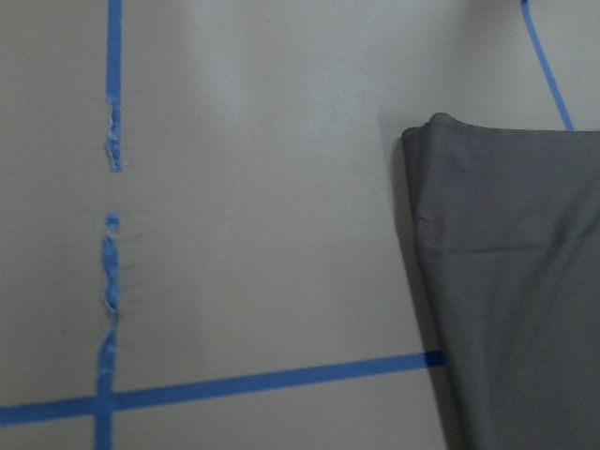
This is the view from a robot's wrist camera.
Input: how far away is the surface at (412, 346) from the camera in this shot
Output: Approximately 29.5 centimetres
Input: Along the viewing direction, how far away is the surface at (203, 73)?
Output: Approximately 33.3 centimetres
Input: Judge whether the surface at (586, 106) lies more than 24 centimetres away from the camera. True or false?
Output: True
Input: Assess if the surface at (110, 138) is at a larger distance from the camera than the surface at (494, 223). True or false?
Output: False
Input: Check which of the surface at (98, 67) and the surface at (4, 409) is farther from the camera.
Output: The surface at (98, 67)
Input: need distance the surface at (4, 409) to the surface at (110, 138)
Output: Approximately 17.3 centimetres
Input: Between the surface at (494, 223) and the surface at (203, 73), what's the distance?
Output: Approximately 25.5 centimetres
